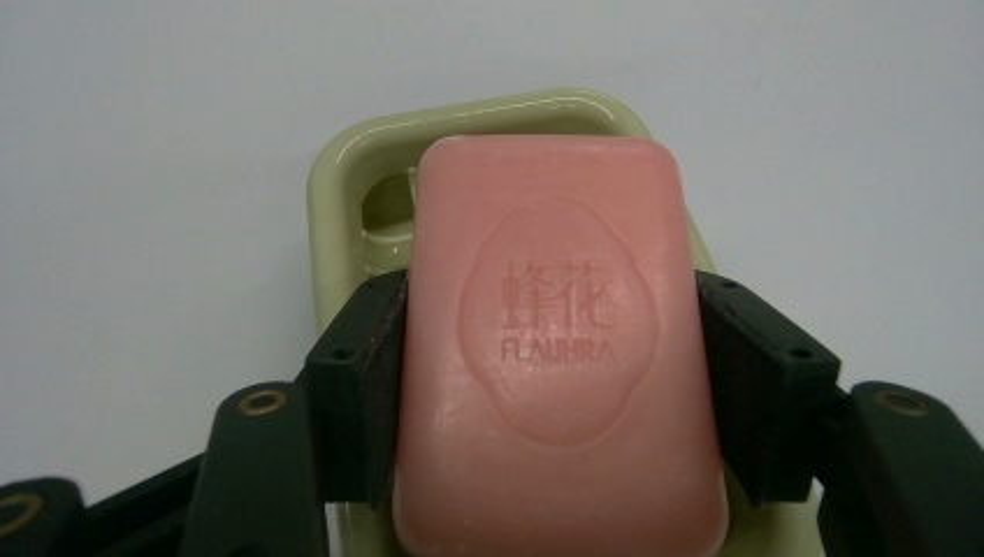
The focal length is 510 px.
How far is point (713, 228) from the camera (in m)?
0.151
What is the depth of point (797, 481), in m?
0.069
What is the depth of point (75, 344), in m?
0.134
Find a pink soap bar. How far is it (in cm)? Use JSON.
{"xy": [558, 458], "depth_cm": 6.9}
